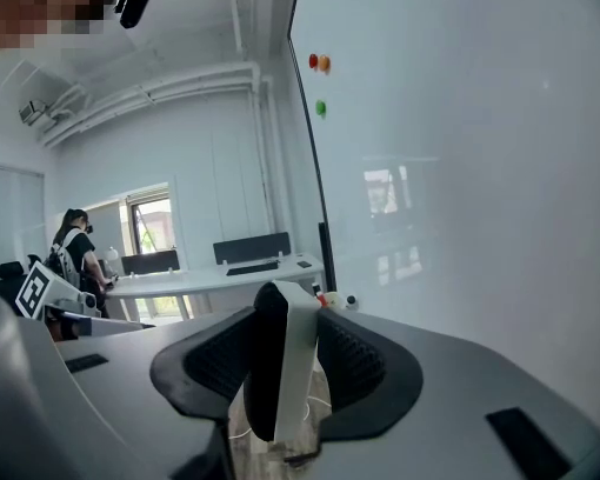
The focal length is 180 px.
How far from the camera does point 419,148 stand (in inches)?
4.85

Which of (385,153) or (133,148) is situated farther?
(133,148)

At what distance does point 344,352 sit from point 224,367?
60 mm

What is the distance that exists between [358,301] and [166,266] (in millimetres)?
2078

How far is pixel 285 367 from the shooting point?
104mm

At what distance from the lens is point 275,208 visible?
1.905 metres

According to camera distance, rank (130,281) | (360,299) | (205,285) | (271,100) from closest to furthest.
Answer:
1. (360,299)
2. (205,285)
3. (130,281)
4. (271,100)

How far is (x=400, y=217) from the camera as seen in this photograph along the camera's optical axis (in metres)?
0.169

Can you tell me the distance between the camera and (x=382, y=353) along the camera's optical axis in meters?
0.059

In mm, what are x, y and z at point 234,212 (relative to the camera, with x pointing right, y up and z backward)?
(-711, 293, -1839)

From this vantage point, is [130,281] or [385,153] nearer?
[385,153]

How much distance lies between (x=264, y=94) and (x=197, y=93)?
2.662 feet

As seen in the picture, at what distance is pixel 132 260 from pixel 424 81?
2540mm

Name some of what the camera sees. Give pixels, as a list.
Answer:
- eraser (271, 388)

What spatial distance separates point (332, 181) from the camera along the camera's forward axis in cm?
32.1

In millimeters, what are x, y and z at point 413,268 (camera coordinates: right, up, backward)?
(114, -31, -164)

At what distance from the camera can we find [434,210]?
0.413 feet

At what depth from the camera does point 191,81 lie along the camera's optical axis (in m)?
1.319
